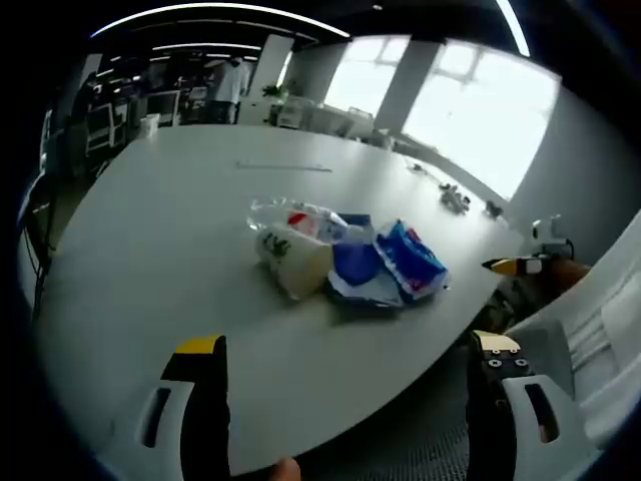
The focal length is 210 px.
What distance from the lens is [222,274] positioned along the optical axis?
236 mm

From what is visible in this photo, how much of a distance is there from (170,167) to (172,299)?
15.93 inches

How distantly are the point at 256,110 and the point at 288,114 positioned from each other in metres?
0.510

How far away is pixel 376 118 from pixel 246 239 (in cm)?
337.6

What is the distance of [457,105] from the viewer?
1.938 m

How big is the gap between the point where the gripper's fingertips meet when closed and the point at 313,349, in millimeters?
105

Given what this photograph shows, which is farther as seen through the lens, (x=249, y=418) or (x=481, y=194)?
(x=481, y=194)

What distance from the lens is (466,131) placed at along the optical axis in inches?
77.31

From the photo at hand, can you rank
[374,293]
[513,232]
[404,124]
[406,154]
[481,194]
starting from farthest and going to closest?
[404,124] > [406,154] > [481,194] > [513,232] > [374,293]

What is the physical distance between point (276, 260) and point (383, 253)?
0.185 meters

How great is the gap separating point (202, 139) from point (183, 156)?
19.7cm

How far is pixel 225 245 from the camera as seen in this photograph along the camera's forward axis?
27.4 centimetres

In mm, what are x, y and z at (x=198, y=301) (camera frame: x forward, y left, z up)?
(196, 162, -61)

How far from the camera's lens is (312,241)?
0.784 ft

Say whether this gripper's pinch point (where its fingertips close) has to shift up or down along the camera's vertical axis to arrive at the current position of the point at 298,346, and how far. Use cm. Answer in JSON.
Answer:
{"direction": "down", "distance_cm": 5.4}

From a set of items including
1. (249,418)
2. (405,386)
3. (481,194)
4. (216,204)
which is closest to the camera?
(249,418)

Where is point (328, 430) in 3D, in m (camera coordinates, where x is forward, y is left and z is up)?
(0.141, 0.013, -0.168)

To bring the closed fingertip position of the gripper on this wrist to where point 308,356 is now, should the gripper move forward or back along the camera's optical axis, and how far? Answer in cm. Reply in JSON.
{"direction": "forward", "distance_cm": 7.5}

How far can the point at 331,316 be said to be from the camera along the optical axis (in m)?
0.249

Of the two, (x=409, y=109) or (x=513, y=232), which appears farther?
(x=409, y=109)

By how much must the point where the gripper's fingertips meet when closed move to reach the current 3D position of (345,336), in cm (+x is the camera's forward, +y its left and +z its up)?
(10.9, -0.6, -5.3)

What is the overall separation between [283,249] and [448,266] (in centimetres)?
37.4

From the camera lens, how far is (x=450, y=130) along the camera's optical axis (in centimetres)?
211.7

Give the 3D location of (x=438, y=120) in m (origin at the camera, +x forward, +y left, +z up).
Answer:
(2.198, -1.251, 1.645)

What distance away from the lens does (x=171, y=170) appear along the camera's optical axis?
0.369 m

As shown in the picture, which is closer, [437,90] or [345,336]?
[345,336]

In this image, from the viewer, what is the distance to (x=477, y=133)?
6.125 ft
